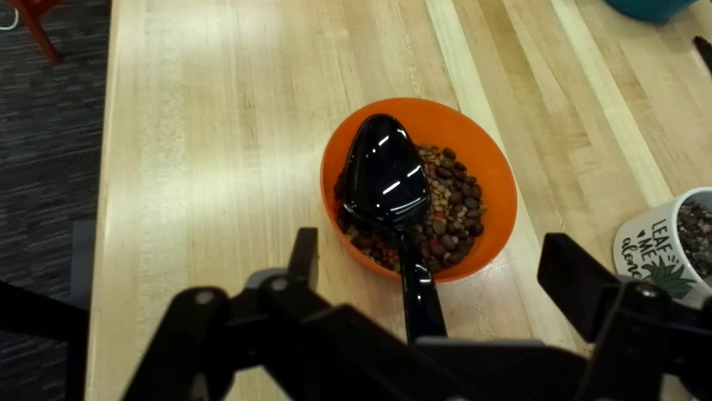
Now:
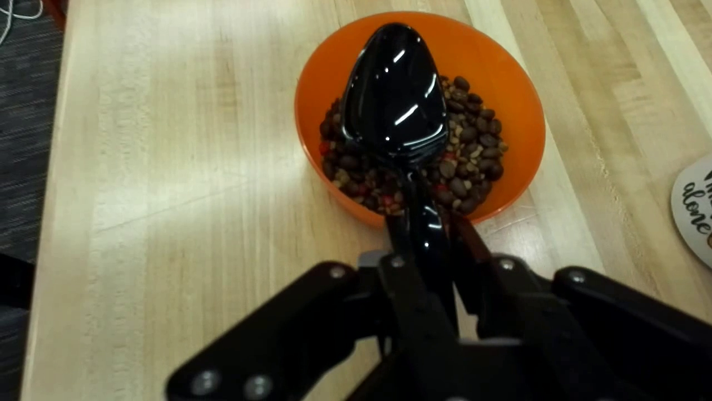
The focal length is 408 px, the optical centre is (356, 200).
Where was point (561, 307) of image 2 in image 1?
on the gripper
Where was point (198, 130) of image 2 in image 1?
[227, 186]
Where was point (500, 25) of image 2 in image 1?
[479, 98]
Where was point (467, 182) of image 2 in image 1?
[455, 238]
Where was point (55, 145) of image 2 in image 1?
[102, 198]
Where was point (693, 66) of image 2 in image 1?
[631, 136]
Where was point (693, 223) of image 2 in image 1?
[629, 270]
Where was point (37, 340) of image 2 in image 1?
[94, 372]
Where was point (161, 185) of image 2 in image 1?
[197, 235]
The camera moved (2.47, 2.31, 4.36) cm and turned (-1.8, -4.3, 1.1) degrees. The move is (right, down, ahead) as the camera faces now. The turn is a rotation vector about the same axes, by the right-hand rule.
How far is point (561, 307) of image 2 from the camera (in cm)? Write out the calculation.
Same point in image 1: it moves with the camera, so can't triangulate
Depth: about 9.9 cm
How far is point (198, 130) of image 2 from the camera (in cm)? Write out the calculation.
Same point in image 1: (227, 186)
Lens distortion: small
Corrected for the turn = (227, 186) rotated by (1.8, 4.3, -1.1) degrees = (259, 176)
Shift in x = 259 - 198 = 61 px
Pixels from centre = 259 - 356 = -97 px
Depth = (focal length * move right - pixels from centre * move ahead) / shift = (408 * 2.47 - (-97) * 4.36) / 61 = (1007.76 - (-422.92)) / 61 = 1430.68 / 61 = 23.5 cm
